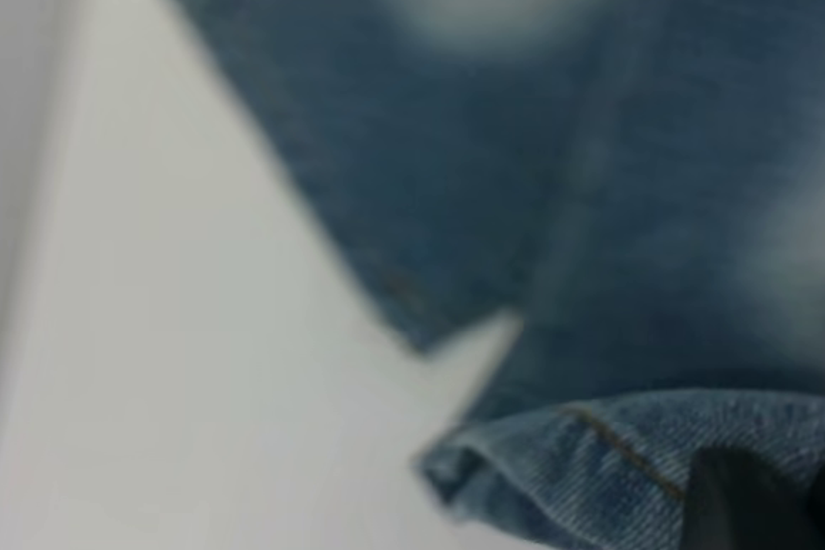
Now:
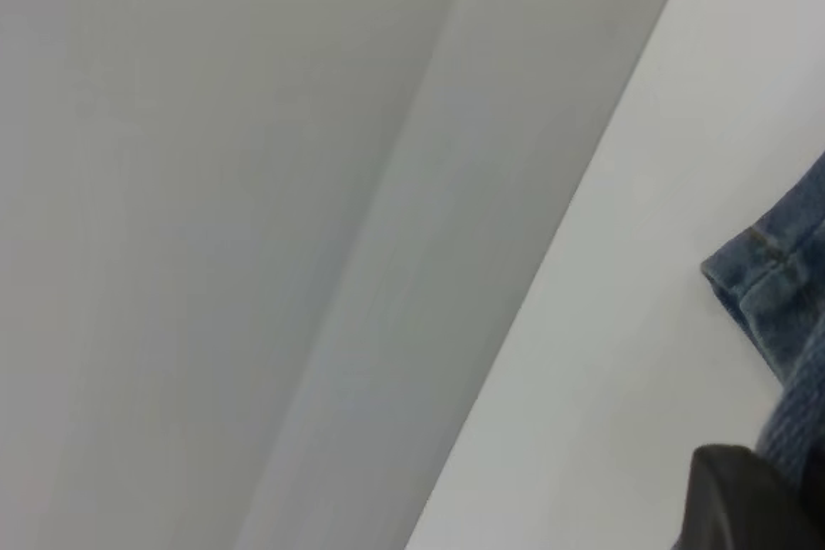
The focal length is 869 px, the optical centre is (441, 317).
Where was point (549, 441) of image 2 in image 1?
[107, 152]
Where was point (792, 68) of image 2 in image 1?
out of view
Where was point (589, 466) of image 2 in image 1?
[133, 165]
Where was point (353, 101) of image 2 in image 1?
out of view
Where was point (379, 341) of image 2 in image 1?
out of view
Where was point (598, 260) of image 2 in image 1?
[119, 13]
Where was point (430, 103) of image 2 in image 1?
out of view
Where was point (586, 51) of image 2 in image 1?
out of view
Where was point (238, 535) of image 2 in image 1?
out of view
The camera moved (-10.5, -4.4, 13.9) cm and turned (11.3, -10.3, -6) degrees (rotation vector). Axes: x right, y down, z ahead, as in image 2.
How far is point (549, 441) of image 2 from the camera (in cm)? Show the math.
Match in image 1: (107, 152)
Lens distortion: small
Without the rotation = (107, 152) rotated by (-11.3, 10.3, 6) degrees = (290, 305)
Shift in x = 290 - 549 = -259 px
Pixels from centre = 290 - 441 = -151 px
Depth = (focal length · move right - pixels from centre · move ahead) / shift = (869 · (-10.5) - (-151) · 13.9) / (-259) = (-9124.5 - (-2098.9)) / (-259) = -7025.6 / (-259) = 27.1 cm
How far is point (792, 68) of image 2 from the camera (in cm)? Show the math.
Match in image 1: out of view, so can't triangulate
Depth by eye ≈ 24.6 cm
